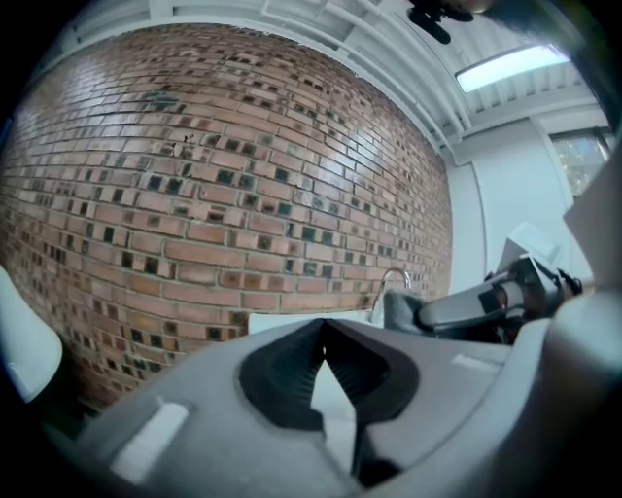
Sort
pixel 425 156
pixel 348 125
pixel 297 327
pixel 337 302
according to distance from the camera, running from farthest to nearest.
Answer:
pixel 425 156, pixel 348 125, pixel 337 302, pixel 297 327

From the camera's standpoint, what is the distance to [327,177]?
0.542 meters

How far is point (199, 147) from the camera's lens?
334 mm

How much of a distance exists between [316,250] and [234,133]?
1.641 ft

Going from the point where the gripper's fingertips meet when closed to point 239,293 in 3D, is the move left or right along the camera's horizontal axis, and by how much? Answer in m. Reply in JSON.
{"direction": "left", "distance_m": 0.242}

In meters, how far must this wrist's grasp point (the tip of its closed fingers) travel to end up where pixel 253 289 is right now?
0.378

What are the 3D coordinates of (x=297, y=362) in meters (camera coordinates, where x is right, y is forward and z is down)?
(-0.011, 0.070, 0.065)

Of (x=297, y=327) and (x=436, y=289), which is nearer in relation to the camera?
(x=297, y=327)

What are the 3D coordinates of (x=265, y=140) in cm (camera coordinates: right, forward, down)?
(-18.1, 43.2, -37.5)

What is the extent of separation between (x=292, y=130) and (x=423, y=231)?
39.40 inches

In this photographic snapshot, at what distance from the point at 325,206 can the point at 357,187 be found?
20.1 centimetres

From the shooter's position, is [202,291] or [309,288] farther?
[309,288]

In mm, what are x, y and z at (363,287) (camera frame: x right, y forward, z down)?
(206, 622, 179)

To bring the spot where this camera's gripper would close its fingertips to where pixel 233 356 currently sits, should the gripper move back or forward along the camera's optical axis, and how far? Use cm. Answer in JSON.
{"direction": "back", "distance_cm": 5.6}

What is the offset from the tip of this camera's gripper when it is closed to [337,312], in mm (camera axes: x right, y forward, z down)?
(73, 445, 210)

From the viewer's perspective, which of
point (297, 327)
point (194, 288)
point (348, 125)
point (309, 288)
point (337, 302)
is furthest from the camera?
point (348, 125)

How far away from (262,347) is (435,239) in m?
1.382

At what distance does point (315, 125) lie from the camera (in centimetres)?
52.0

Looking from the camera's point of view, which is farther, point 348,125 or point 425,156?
point 425,156

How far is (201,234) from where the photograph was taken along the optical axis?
0.352m

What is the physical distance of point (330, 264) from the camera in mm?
544

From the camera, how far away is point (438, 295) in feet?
3.513

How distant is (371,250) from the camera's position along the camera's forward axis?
0.646 metres

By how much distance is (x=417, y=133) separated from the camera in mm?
1003

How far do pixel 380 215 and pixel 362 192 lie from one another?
0.152m

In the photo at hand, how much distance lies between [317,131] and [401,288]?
35.72 inches

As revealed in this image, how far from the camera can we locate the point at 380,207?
67.9 cm
